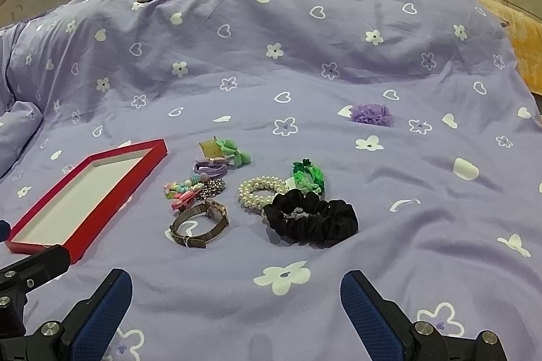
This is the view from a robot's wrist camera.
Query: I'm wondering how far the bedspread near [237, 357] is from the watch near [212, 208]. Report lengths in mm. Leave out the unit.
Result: 171
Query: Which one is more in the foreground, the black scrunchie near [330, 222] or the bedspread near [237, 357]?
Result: bedspread
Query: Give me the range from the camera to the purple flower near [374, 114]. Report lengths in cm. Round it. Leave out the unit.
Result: 38
